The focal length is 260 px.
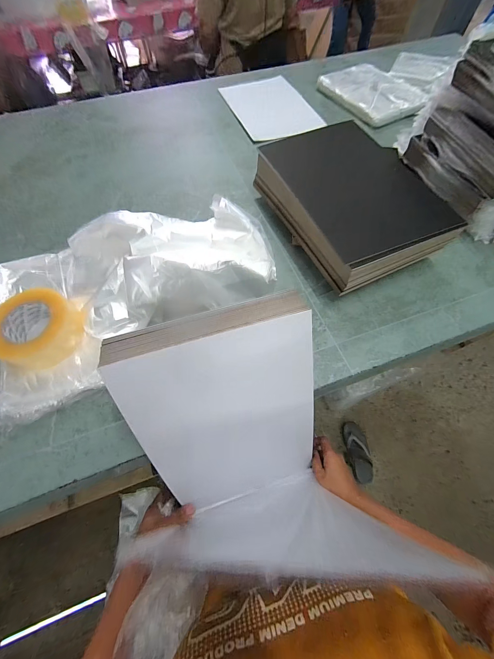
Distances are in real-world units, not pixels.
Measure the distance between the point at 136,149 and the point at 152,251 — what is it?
1.851ft

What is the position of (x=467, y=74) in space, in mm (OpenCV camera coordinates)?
(413, -478, 491)

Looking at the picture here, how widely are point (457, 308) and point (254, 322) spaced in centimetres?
45.0

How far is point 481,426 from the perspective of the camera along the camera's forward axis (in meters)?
1.254

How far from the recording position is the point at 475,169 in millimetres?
538

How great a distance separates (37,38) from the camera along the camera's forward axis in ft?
4.488

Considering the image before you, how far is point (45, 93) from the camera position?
161.7 centimetres

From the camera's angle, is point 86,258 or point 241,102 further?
point 241,102

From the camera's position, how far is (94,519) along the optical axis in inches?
50.93

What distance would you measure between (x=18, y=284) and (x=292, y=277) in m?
0.559

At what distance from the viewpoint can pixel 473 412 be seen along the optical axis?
4.151ft

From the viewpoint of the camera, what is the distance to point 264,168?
0.597 metres

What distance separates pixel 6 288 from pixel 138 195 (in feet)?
1.255

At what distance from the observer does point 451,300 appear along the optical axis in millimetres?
525

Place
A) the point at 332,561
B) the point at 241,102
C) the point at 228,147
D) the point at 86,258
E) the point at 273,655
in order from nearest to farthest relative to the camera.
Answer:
the point at 273,655 → the point at 332,561 → the point at 86,258 → the point at 228,147 → the point at 241,102

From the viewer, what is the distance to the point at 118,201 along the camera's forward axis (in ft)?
2.285

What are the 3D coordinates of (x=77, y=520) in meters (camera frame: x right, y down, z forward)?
(-0.811, 0.915, 1.254)

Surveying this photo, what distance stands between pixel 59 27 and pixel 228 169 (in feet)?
5.114

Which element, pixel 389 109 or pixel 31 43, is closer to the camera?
pixel 389 109

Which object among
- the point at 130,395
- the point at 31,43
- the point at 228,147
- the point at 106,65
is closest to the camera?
the point at 130,395

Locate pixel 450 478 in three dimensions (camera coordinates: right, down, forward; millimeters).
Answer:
(910, 665, 1169)

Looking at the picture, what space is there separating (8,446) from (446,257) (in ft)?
2.989

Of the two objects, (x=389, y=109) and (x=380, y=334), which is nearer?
(x=380, y=334)
